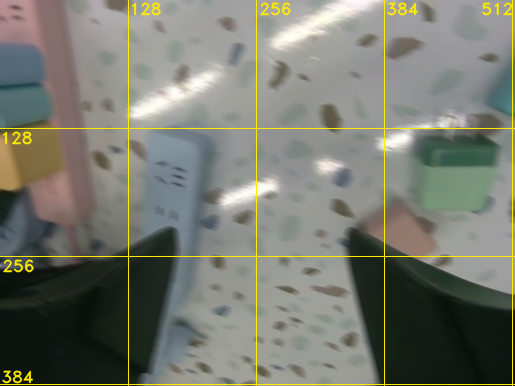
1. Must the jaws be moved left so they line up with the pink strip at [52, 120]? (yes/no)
Yes.
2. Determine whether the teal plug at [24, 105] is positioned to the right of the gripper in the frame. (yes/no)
No.
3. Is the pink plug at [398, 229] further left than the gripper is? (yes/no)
No.
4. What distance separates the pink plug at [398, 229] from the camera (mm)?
Approx. 220 millimetres.
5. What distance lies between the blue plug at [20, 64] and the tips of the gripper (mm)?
Approx. 203 millimetres.
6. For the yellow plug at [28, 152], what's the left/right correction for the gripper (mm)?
Left by 168 millimetres.
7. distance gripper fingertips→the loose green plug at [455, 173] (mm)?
Approx. 132 millimetres.
